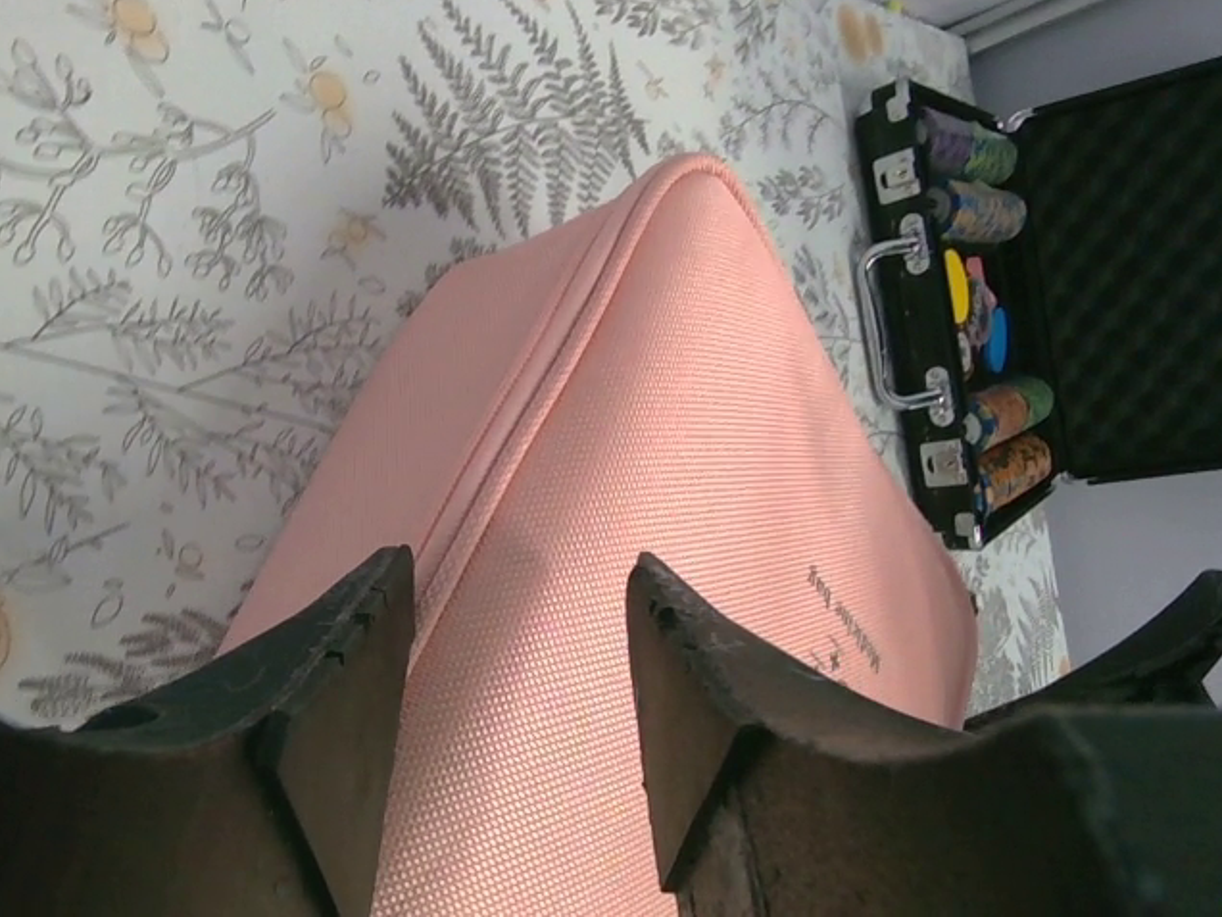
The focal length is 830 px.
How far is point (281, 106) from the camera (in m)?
0.243
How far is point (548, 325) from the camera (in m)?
0.182
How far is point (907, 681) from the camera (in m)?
0.270
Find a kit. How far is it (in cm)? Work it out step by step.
Pixel: (1096, 273)
Opposite edges: (1089, 95), (1132, 477)
Size in pixels = √((1132 - 1089)² + (477 - 95)²) = 384 px
Real size ≈ 29.9 cm
Distance = focal length · real size / size in pixels = 830 · 29.9 / 384 = 64.6 cm
